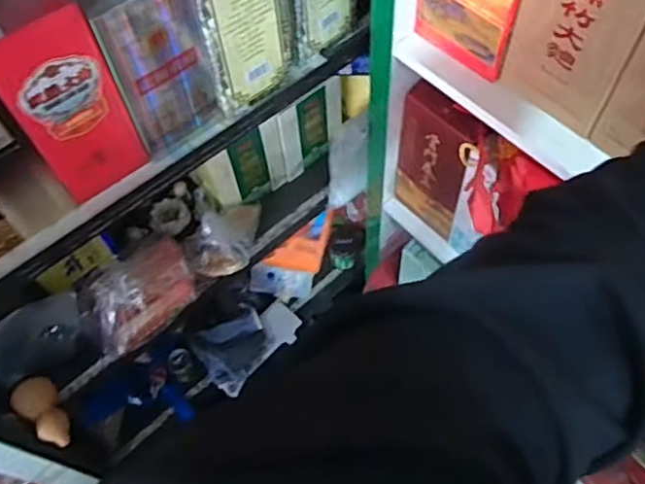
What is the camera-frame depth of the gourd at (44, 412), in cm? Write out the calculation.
Opposite edges: (15, 386), (69, 445)
Real size across the line of sight ≈ 11.9 cm
Size in pixels = √((69 − 15)² + (445 − 386)²) = 80 px
Focal length ≈ 590 px
Depth = focal length × real size / size in pixels = 590 × 11.9 / 80 = 87.8 cm
